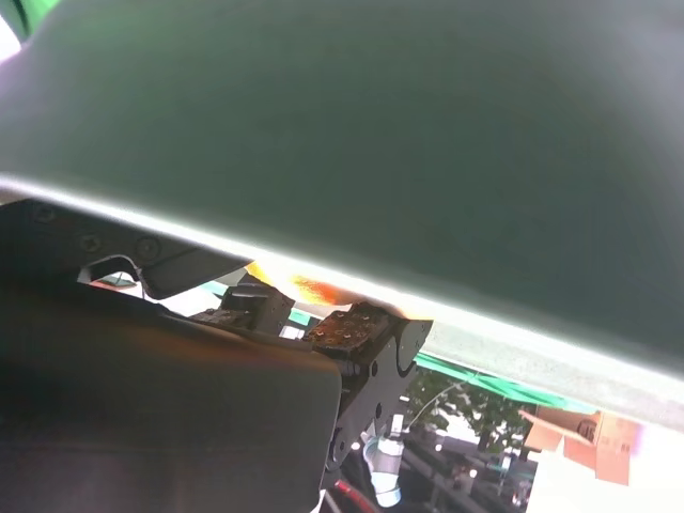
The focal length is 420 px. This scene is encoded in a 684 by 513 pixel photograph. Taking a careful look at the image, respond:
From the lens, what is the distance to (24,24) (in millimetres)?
185
